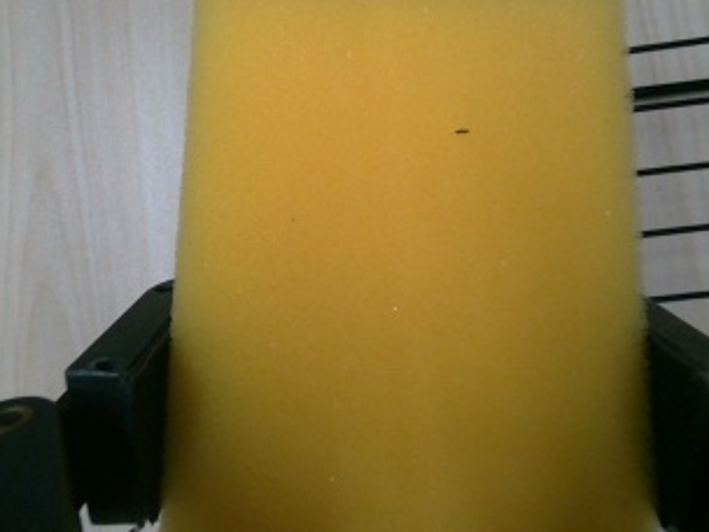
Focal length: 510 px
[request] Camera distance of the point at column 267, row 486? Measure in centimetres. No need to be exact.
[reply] 6 centimetres.
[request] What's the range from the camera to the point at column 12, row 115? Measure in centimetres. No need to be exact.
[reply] 18 centimetres.
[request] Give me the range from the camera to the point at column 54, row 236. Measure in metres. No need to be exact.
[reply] 0.18 metres.
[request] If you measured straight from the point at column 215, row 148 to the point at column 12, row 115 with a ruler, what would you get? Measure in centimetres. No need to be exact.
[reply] 16 centimetres.
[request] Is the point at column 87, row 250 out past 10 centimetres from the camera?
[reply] Yep.
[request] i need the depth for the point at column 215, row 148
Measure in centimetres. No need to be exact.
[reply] 6 centimetres.
